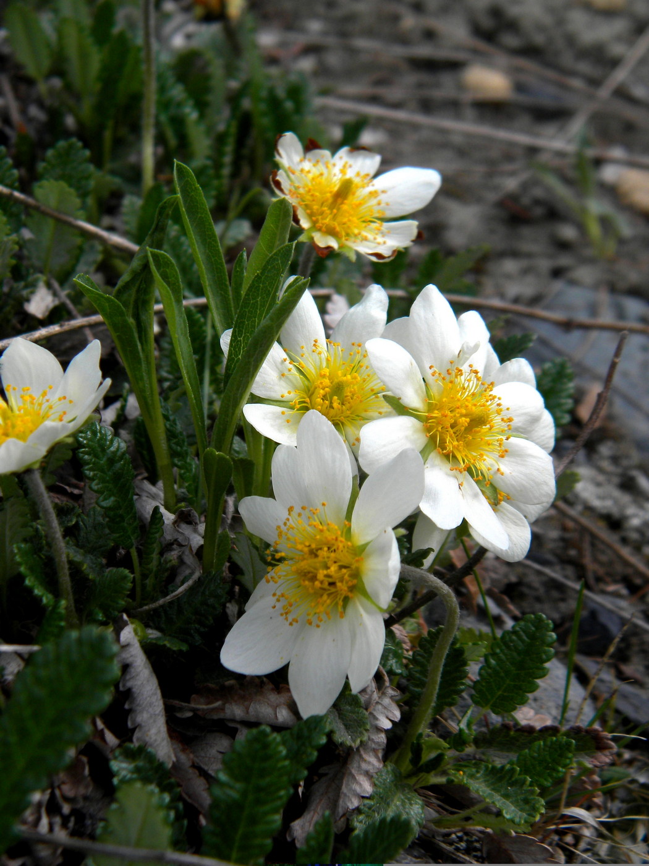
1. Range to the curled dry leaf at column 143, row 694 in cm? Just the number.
11
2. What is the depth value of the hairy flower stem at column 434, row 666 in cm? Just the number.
11
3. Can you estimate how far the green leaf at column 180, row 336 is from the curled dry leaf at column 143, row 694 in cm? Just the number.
4
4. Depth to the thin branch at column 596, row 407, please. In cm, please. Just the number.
13
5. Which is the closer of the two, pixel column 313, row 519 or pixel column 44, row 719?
pixel column 44, row 719
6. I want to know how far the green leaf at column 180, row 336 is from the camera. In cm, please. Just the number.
12
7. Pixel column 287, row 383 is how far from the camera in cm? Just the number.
12
